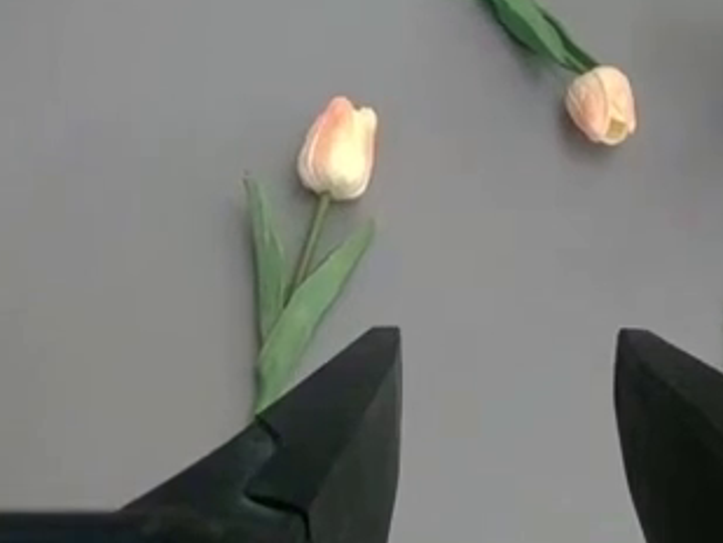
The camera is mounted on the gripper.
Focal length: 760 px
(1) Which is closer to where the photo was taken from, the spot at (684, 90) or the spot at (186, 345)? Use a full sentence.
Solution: Of the spot at (684, 90) and the spot at (186, 345), the one in front from the camera's view is the spot at (186, 345).
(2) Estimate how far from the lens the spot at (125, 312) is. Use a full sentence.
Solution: The camera sees the spot at (125, 312) at a depth of 12 inches.
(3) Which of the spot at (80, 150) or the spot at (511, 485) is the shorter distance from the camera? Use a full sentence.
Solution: In this photo, of the spot at (80, 150) and the spot at (511, 485), the one closer to the camera is the spot at (511, 485).
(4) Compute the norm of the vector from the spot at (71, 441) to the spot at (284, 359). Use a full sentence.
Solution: The spot at (71, 441) and the spot at (284, 359) are 3 inches apart.
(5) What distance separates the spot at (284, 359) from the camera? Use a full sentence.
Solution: The estimated depth of the spot at (284, 359) from the camera is 12 inches.
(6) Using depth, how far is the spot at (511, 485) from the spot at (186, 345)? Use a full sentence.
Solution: The distance of the spot at (511, 485) from the spot at (186, 345) is about 5 inches.
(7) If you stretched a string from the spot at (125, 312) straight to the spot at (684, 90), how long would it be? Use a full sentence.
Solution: From the spot at (125, 312) to the spot at (684, 90) it is 13 inches.
